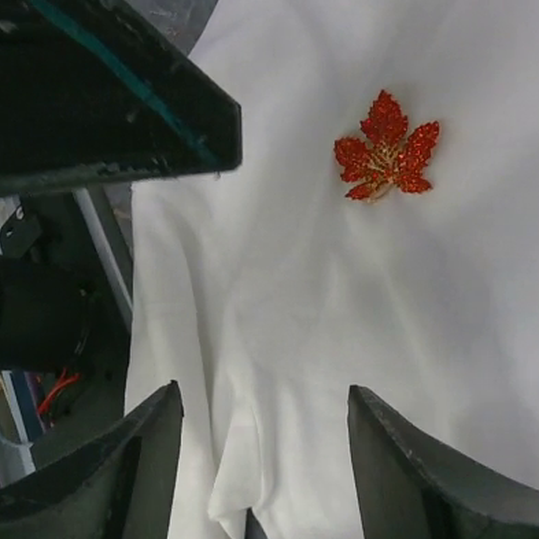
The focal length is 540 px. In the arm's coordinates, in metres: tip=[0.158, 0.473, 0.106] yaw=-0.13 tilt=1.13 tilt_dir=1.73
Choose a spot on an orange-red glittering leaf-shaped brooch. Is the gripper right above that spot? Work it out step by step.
Orange-red glittering leaf-shaped brooch: at (388, 159)
Spot straight below the gripper: (374, 407)
Offset right in the image ≈ 0.014 m
Offset up in the image ≈ 0.103 m
Image right, in the arm's axes = (cos(yaw), sin(yaw)) = (cos(-0.13), sin(-0.13)) = (0.992, -0.130)
Image up, in the arm's axes = (-sin(yaw), cos(yaw)) = (0.130, 0.992)
Move = offset right × image right + offset up × image up = 0.014 × (0.992, -0.130) + 0.103 × (0.130, 0.992) = (0.027, 0.100) m
Goal = tip + move = (0.158, 0.473) + (0.027, 0.100) = (0.185, 0.573) m
Distance to move = √(0.027² + 0.100²) = 0.104 m
Lined up (within 0.02 m)? 0.104 ≥ 0.02, so no
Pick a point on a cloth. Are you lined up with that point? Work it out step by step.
Cloth: at (523, 303)
Spot straight below the gripper: (374, 407)
Offset right in the image ≈ 0.059 m
Offset up in the image ≈ 0.035 m
Image right, in the arm's axes = (cos(yaw), sin(yaw)) = (cos(-0.13), sin(-0.13)) = (0.992, -0.130)
Image up, in the arm's axes = (-sin(yaw), cos(yaw)) = (0.130, 0.992)
Move = offset right × image right + offset up × image up = 0.059 × (0.992, -0.130) + 0.035 × (0.130, 0.992) = (0.063, 0.027) m
Goal = tip + move = (0.158, 0.473) + (0.063, 0.027) = (0.221, 0.500) m
Distance to move = √(0.063² + 0.027²) = 0.069 m
Lined up (within 0.02 m)? 0.069 ≥ 0.02, so no
